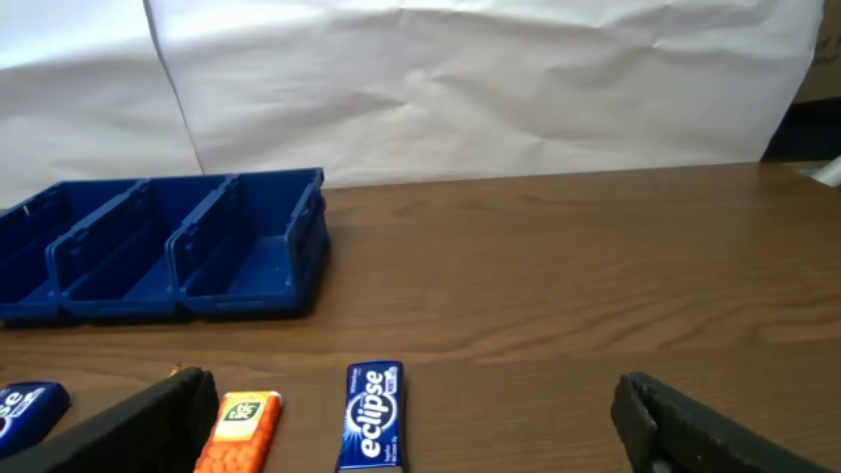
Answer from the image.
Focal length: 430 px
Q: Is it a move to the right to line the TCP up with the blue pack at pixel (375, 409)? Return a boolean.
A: false
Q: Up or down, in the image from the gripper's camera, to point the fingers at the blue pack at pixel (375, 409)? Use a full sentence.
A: In image space, the end effector points at the blue pack at pixel (375, 409) after moving down.
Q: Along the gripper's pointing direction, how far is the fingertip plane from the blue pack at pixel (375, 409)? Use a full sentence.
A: Along the tool axis, the blue pack at pixel (375, 409) sits beyond the tool tip by 4.2 in.
